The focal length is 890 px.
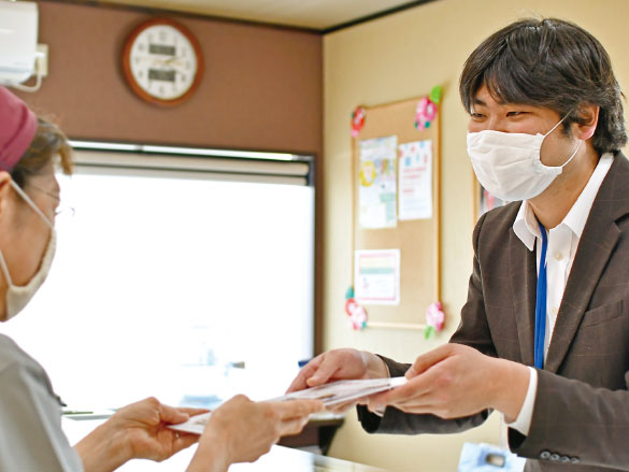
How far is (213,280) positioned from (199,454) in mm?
3302

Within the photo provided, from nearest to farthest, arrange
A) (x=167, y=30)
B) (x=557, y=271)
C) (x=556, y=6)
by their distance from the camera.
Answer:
(x=557, y=271), (x=556, y=6), (x=167, y=30)

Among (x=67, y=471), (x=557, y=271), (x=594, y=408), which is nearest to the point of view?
(x=67, y=471)

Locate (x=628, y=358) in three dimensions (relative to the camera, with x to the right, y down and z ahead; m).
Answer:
(0.55, 0.21, 1.57)

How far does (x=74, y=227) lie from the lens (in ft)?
14.0

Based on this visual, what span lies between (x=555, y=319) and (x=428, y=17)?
2805 mm

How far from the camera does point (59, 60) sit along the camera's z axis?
13.9ft

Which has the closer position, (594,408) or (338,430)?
(594,408)

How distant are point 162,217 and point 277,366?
0.99 m

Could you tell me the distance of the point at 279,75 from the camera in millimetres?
4744

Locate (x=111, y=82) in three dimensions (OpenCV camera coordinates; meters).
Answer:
(-0.99, -0.75, 4.34)

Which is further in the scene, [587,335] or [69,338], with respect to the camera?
[69,338]

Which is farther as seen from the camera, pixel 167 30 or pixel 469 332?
pixel 167 30

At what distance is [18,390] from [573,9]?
3096mm

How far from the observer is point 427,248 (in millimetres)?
4189

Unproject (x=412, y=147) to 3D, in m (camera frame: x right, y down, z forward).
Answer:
(0.47, -0.42, 4.26)

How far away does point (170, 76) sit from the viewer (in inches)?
176

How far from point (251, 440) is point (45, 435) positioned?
0.42 metres

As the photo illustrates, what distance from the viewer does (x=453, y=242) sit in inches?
160

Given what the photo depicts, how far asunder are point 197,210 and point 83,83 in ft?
2.79

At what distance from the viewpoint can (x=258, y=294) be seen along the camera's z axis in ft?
15.5

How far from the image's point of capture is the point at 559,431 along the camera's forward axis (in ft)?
4.70

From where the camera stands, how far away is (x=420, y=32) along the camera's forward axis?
4.27 metres
